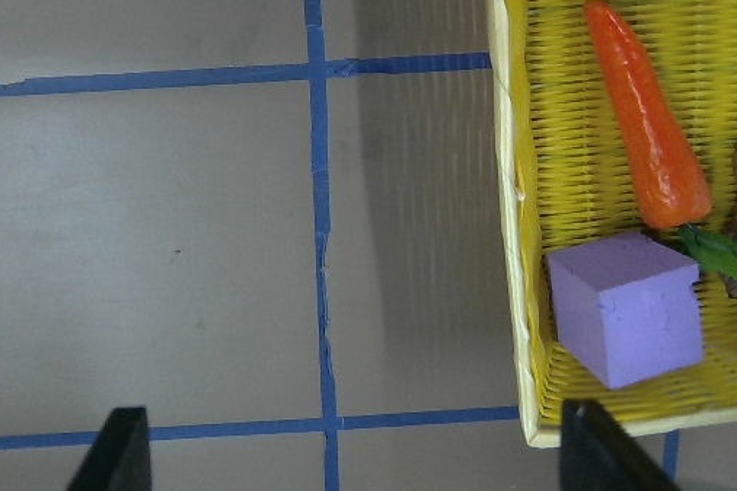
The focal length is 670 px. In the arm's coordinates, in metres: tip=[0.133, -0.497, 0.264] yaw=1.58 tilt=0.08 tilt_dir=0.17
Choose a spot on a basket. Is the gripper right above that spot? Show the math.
Basket: at (694, 6)
Where the gripper would land: (315, 196)
Gap right in the picture ≈ 0.225 m
Gap up in the picture ≈ 0.112 m
Picture right, in the arm's axes = (cos(yaw), sin(yaw)) = (cos(1.58), sin(1.58)) = (-0.009, 1.000)
Picture up, in the arm's axes = (-sin(yaw), cos(yaw)) = (-1.000, -0.009)
Move = gap right × picture right + gap up × picture up = 0.225 × (-0.009, 1.000) + 0.112 × (-1.000, -0.009) = (-0.114, 0.224) m
Goal = tip + move = (0.133, -0.497) + (-0.114, 0.224) = (0.019, -0.273) m
Length of the move = √((-0.114)² + 0.224²) = 0.251 m
Lined up (within 0.02 m)? 0.251 ≥ 0.02, so no
